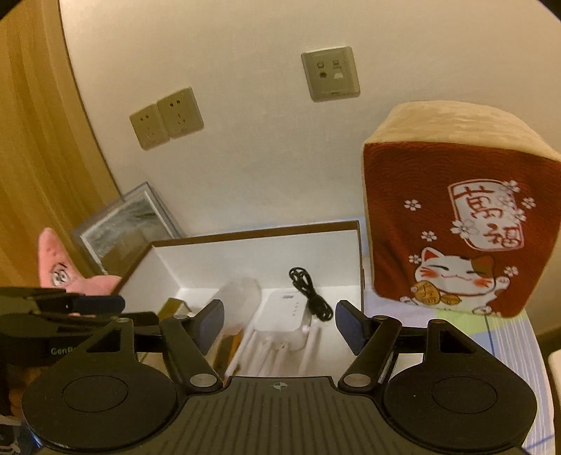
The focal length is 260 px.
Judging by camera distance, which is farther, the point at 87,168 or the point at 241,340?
the point at 87,168

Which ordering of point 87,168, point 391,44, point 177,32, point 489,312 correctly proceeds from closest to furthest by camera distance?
point 489,312, point 391,44, point 177,32, point 87,168

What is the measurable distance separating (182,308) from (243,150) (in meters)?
0.310

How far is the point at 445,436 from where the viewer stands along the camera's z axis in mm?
34

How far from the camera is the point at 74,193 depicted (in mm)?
445

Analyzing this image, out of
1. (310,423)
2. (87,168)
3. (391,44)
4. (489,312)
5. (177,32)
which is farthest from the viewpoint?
(87,168)

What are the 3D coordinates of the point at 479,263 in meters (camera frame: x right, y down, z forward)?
(0.223, 0.023, 0.230)

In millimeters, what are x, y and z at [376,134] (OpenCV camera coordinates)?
(100, -113, 244)

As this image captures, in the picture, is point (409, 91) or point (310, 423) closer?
point (310, 423)

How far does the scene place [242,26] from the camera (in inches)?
12.99

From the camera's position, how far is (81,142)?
0.454 metres

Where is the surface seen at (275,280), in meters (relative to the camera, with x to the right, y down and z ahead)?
(-0.008, 0.060, 0.403)

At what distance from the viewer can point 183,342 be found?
75 mm

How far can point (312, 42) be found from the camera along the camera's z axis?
0.334 metres

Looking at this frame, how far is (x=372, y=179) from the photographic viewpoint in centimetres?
25.1

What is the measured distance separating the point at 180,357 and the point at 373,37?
0.472 metres

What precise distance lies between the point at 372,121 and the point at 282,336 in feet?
1.220

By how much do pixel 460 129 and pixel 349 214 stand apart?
333 mm

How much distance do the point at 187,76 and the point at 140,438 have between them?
1.729ft

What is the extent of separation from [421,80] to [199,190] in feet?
1.627

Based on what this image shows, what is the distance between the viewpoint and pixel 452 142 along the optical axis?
7.28 inches

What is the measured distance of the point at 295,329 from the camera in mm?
291

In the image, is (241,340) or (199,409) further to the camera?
(241,340)
